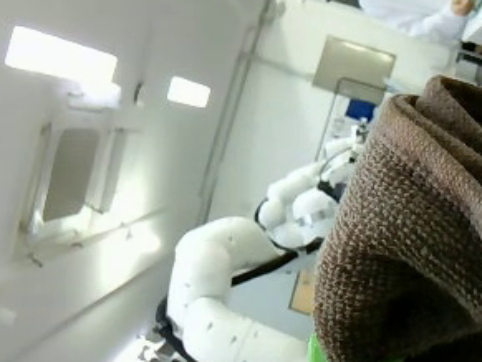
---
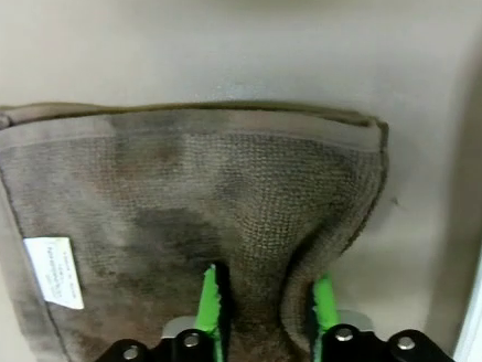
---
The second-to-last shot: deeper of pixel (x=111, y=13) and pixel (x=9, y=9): Pixel (x=111, y=13)
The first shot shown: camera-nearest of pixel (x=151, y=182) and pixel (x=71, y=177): Pixel (x=71, y=177)
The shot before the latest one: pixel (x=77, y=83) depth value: 3.0 metres
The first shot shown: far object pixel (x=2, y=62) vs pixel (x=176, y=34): Pixel (x=176, y=34)
